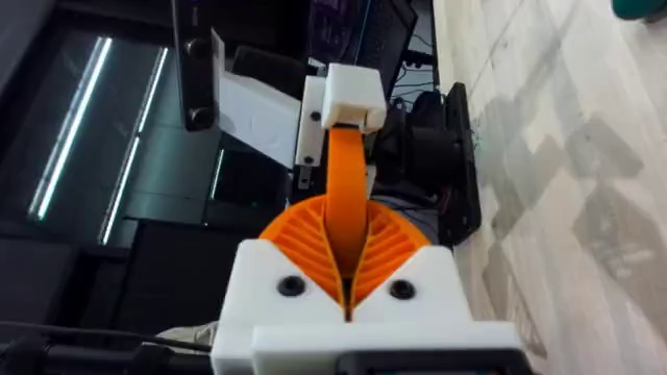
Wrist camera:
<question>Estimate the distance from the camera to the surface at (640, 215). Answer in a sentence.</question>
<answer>Along the camera's viewing axis, the surface at (640, 215) is 0.21 m out.</answer>
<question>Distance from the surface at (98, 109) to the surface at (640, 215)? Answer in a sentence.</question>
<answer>The surface at (640, 215) and the surface at (98, 109) are 3.26 m apart.</answer>
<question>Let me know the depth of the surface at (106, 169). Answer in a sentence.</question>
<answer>The image puts the surface at (106, 169) at a depth of 2.71 m.</answer>
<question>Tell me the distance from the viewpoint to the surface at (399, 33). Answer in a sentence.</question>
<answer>Relative to the camera, the surface at (399, 33) sits at a depth of 0.94 m.</answer>
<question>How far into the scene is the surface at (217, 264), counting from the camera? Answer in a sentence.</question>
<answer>The surface at (217, 264) has a depth from the camera of 1.78 m.</answer>
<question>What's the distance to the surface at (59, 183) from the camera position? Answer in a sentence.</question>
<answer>The camera sees the surface at (59, 183) at a depth of 2.58 m.</answer>
